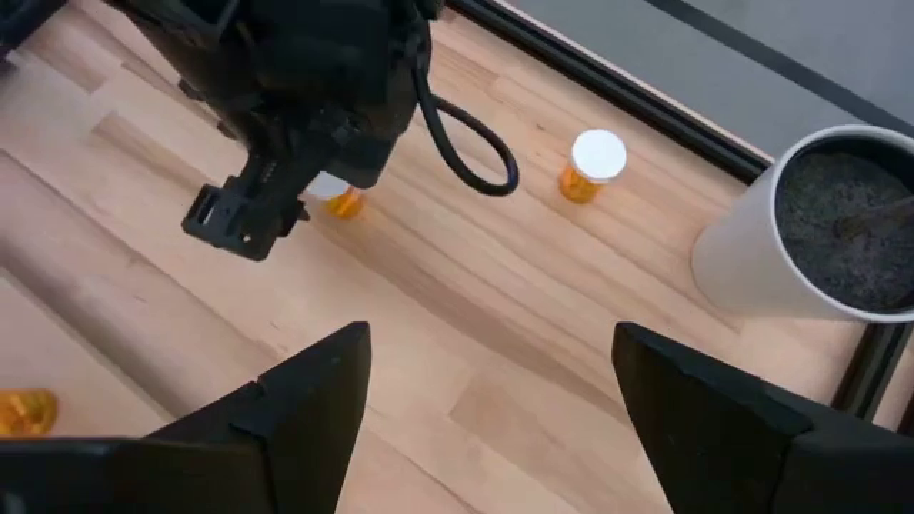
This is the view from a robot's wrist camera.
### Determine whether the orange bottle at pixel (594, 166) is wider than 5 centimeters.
no

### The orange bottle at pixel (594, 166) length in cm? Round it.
7 centimeters

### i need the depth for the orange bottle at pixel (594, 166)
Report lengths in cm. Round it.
38 centimeters

